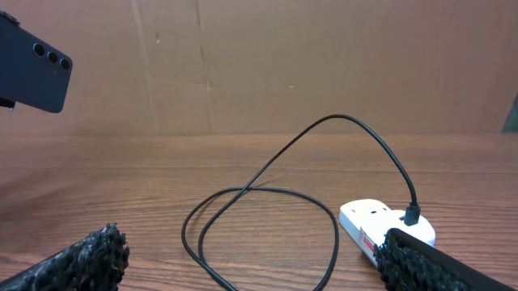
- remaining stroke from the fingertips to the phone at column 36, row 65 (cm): 23.0
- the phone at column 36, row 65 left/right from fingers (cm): left by 25.0
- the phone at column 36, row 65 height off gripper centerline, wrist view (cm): up by 3.0
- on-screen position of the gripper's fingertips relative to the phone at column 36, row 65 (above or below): below
